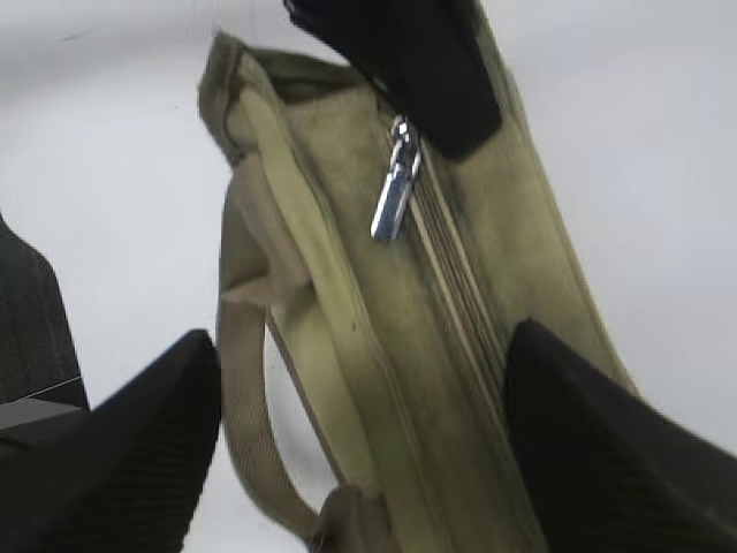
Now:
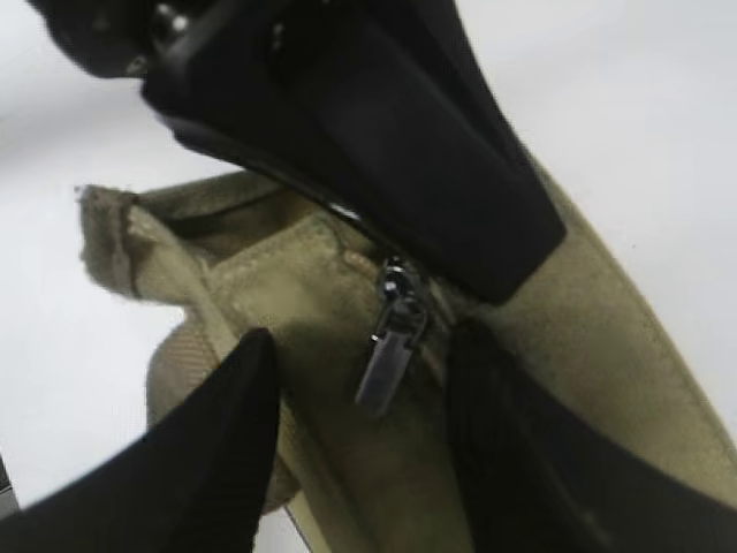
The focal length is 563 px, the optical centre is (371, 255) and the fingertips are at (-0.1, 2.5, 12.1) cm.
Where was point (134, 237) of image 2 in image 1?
[238, 76]
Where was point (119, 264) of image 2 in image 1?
[220, 99]
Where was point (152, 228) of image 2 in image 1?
[254, 70]
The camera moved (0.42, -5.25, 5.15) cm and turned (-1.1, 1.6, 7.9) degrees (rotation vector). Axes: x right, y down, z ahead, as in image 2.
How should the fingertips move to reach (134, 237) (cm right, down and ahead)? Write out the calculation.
Same point in image 1: (238, 76)
Lens distortion: small
Without the rotation = (238, 76) rotated by (1.1, -1.6, -7.9) degrees = (196, 84)
Disparity in y = 84 - 237 = -153 px
Pixels from centre = 84 - 255 = -171 px
Depth = (focal length * move down - pixels from centre * move ahead) / disparity = (563 * (-5.25) - (-171) * 5.15) / (-153) = (-2955.75 - (-880.65)) / (-153) = -2075.1 / (-153) = 13.6 cm
Right of the camera = (x - centre x) * depth / focal length = (134 - 371) * 13.6 / 563 = -5.7 cm
Down from the camera = (y - centre y) * depth / focal length = (237 - 255) * 13.6 / 563 = -0.4 cm
From the fingertips = (right, down, depth) - fingertips = (-5.7, -0.4, 13.6) - (-0.1, 2.5, 12.1) = (-5.6, -2.9, 1.5) cm
Would closing now pinch that exact spot? no
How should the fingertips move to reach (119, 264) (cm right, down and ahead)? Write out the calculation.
Same point in image 1: (220, 99)
Lens distortion: small
Without the rotation = (220, 99) rotated by (1.1, -1.6, -7.9) degrees = (181, 110)
Disparity in y = 110 - 264 = -154 px
Pixels from centre = 110 - 255 = -145 px
Depth = (focal length * move down - pixels from centre * move ahead) / disparity = (563 * (-5.25) - (-145) * 5.15) / (-154) = (-2955.75 - (-746.75)) / (-154) = -2209 / (-154) = 14.3 cm
Right of the camera = (x - centre x) * depth / focal length = (119 - 371) * 14.3 / 563 = -6.4 cm
Down from the camera = (y - centre y) * depth / focal length = (264 - 255) * 14.3 / 563 = 0.2 cm
From the fingertips = (right, down, depth) - fingertips = (-6.4, 0.2, 14.3) - (-0.1, 2.5, 12.1) = (-6.3, -2.3, 2.2) cm
Would closing now pinch that exact spot? no
